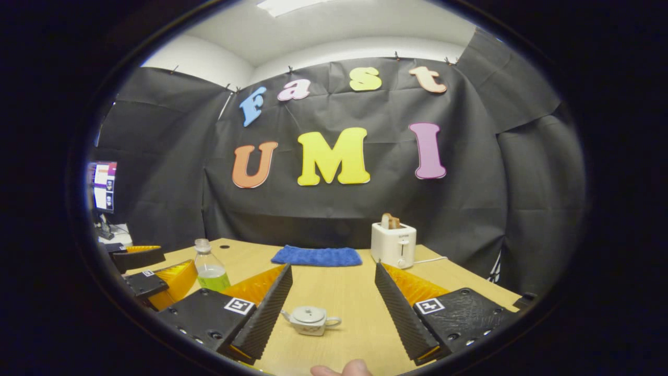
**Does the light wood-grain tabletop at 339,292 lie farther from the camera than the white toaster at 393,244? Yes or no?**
no

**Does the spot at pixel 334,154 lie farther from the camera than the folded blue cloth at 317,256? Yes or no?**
yes

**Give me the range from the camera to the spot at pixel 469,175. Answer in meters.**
0.606 m

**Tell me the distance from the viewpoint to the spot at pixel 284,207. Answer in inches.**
31.7 in

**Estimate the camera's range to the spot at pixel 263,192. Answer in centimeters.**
83.3 cm

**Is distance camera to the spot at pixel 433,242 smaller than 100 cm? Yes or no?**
yes

